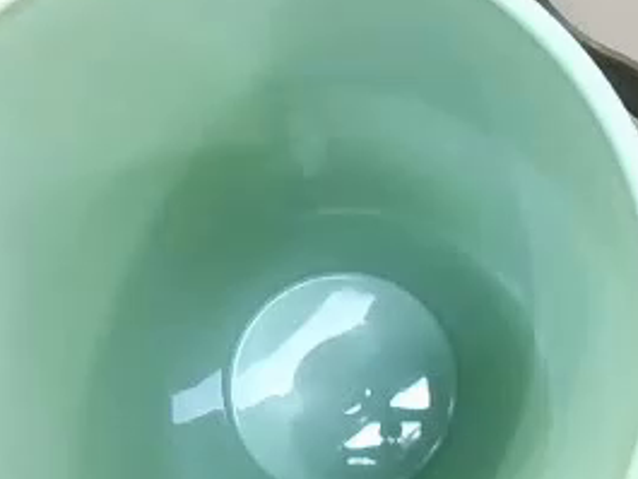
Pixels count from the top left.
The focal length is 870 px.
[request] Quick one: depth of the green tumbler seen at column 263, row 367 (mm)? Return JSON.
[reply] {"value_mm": 193}
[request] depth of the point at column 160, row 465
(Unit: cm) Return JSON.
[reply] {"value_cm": 15.4}
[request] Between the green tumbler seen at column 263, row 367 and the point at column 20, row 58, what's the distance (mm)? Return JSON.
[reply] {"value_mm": 114}
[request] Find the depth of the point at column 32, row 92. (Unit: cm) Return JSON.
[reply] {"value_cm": 9.8}
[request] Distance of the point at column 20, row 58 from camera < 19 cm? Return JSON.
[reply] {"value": true}
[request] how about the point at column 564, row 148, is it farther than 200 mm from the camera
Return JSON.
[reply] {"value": false}
